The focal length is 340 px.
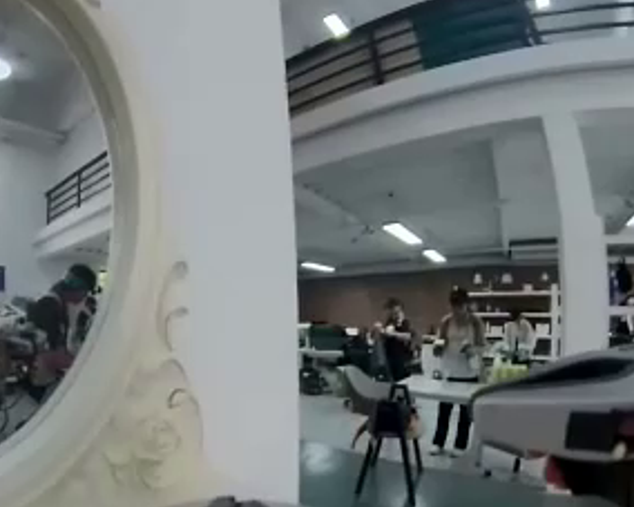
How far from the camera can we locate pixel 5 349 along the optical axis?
22.8 centimetres

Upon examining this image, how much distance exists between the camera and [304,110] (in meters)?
3.297

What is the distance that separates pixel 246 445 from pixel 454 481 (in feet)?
7.320

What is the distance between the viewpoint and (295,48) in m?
3.537

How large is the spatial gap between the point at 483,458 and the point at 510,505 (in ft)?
3.346

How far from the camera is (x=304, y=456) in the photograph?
2.359 meters

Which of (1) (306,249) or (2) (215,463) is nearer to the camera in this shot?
(2) (215,463)

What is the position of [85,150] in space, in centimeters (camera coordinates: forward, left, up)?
(34.5, 26.5, 13.6)

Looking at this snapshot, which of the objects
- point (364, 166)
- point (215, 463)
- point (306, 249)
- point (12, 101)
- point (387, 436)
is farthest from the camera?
point (306, 249)

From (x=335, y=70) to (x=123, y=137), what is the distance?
129.03 inches

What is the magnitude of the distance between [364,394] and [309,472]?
798mm

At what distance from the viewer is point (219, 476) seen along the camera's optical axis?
412 mm

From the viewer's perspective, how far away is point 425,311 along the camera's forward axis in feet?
16.922

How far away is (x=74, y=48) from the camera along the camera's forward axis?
33.7 centimetres

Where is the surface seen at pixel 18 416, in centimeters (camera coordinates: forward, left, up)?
(21.9, 28.8, -14.9)

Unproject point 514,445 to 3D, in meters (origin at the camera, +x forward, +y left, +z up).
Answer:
(0.143, -0.102, -0.088)

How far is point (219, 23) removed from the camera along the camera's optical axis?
60.9cm

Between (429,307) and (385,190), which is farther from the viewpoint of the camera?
(429,307)

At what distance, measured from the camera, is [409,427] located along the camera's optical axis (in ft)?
5.897

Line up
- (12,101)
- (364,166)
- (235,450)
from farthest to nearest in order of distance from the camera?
(364,166) → (235,450) → (12,101)

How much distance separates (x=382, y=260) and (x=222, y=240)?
4956mm

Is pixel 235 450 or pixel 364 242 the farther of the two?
pixel 364 242

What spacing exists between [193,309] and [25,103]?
1.086 feet
